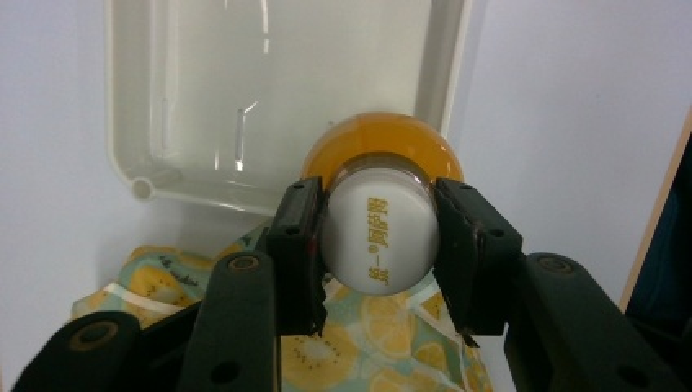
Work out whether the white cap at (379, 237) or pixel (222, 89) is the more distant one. pixel (222, 89)
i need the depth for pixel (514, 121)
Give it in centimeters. about 23.6 centimeters
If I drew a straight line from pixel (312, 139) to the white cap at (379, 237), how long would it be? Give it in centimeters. about 16.4 centimeters
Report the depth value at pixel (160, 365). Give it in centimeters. about 6.4 centimeters
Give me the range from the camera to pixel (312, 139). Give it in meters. about 0.244 meters
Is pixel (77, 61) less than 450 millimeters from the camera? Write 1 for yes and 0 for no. 1
